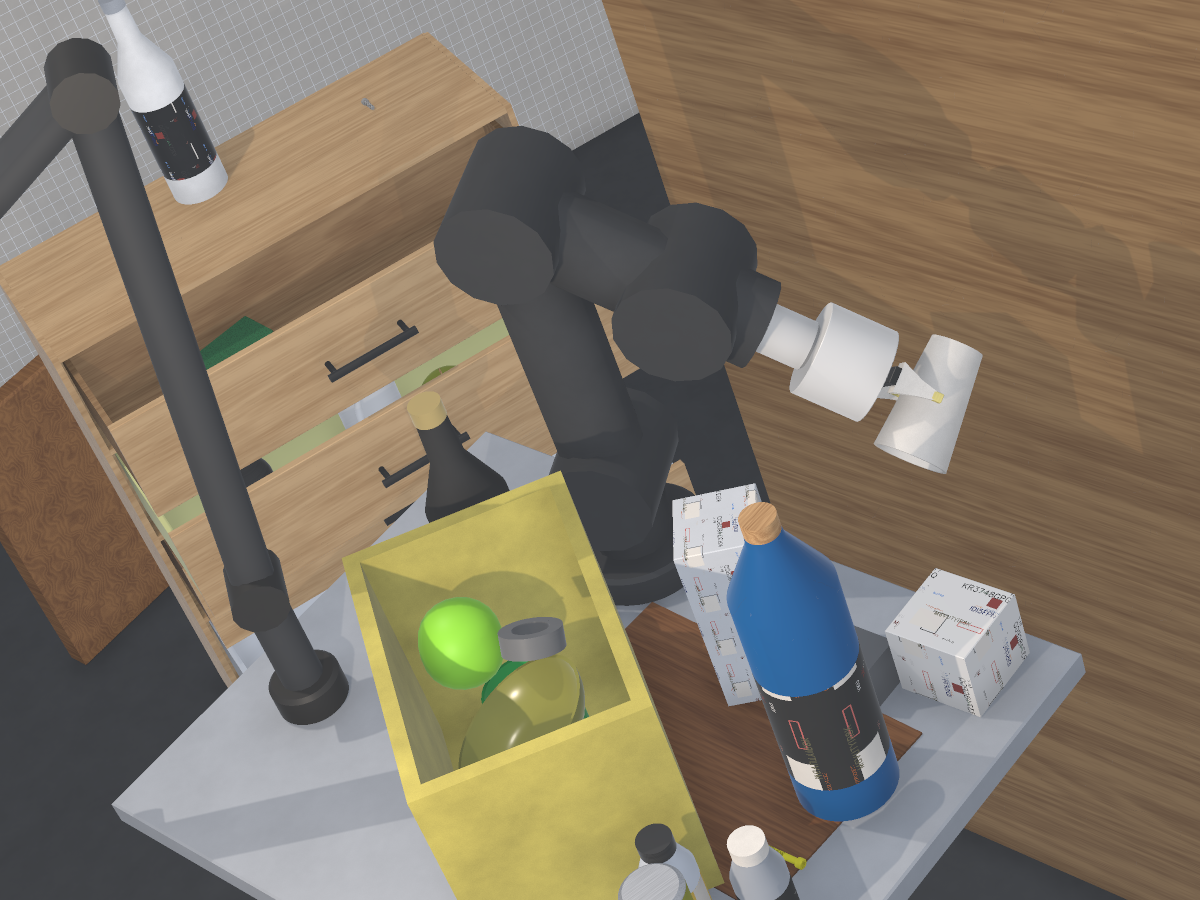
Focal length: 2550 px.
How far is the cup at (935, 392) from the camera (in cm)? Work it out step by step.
True span: about 11.0 cm
Edges: (909, 461), (956, 341)
Span in the image = sqrt((956 - 909)^2 + (461 - 341)^2) = 129 px
Distance = focal length * true span / span in the image = 2550 * 11.0 / 129 = 217.4 cm
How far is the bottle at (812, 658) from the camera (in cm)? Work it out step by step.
True span: about 8.7 cm
Edges: (754, 678), (859, 643)
Span in the image = sqrt((859 - 754)^2 + (678 - 643)^2) = 111 px
Distance = focal length * true span / span in the image = 2550 * 8.7 / 111 = 199.9 cm
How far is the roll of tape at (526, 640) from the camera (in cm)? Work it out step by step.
True span: about 5.3 cm
Edges: (500, 645), (564, 633)
Span in the image = sqrt((564 - 500)^2 + (645 - 633)^2) = 65 px
Distance = focal length * true span / span in the image = 2550 * 5.3 / 65 = 207.9 cm
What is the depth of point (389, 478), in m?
3.187
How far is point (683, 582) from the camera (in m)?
2.112
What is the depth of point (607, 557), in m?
2.344
